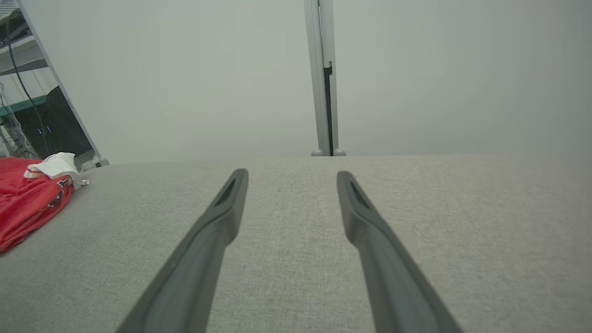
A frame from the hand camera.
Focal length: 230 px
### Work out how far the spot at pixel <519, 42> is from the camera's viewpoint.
47.8 cm

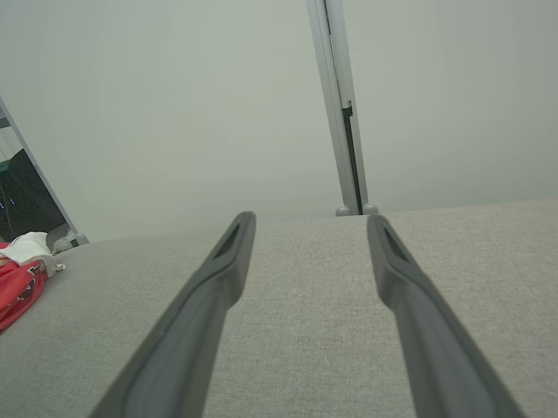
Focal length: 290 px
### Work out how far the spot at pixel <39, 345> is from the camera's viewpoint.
33.9 cm

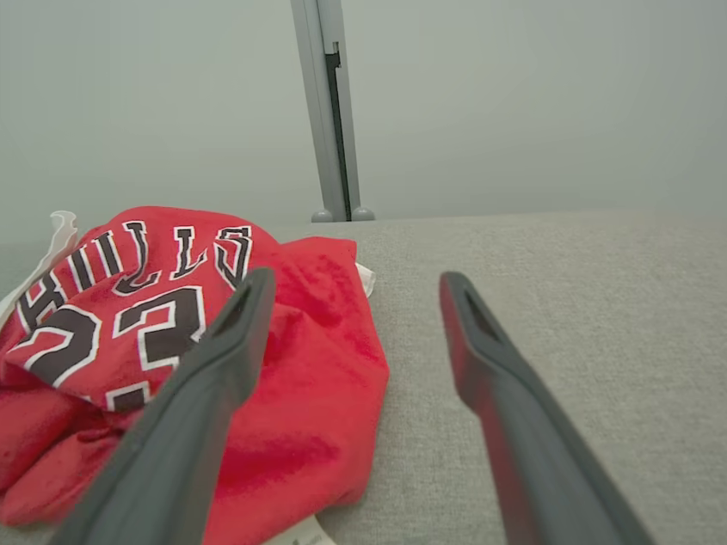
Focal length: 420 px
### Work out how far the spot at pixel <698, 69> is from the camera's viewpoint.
54.2 cm

